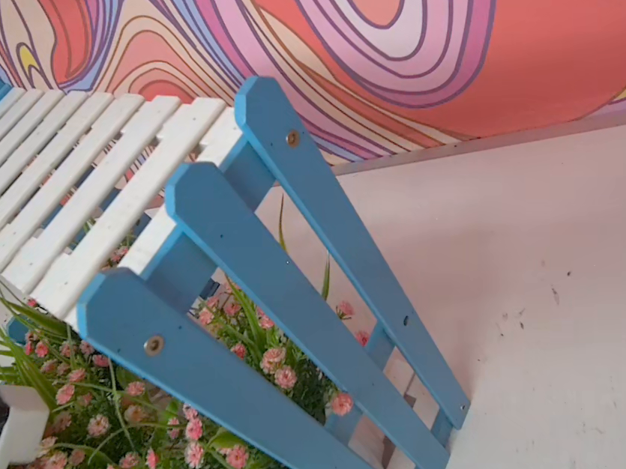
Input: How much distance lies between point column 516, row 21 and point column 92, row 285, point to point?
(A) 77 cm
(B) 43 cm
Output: (B)
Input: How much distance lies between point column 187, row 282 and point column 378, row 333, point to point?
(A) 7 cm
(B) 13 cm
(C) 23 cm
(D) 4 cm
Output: (B)
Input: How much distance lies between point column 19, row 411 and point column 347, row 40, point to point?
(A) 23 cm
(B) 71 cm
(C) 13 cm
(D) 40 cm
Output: (D)
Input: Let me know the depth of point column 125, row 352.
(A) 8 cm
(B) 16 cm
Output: (B)
